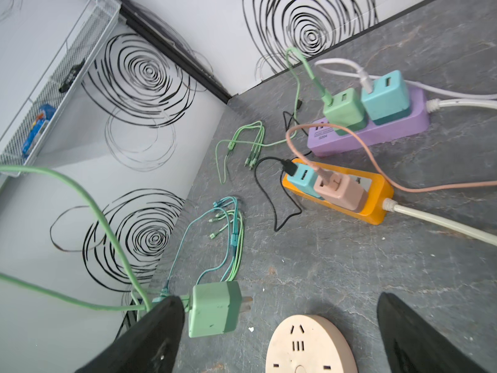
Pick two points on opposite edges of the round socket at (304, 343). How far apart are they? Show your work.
True size ≈ 9.2 cm
Endpoints: (269, 343), (348, 343)
Size in pixels = 348 - 269 = 79 px
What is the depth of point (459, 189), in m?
0.21
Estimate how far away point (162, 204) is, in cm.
71.3
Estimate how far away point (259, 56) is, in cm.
60.9
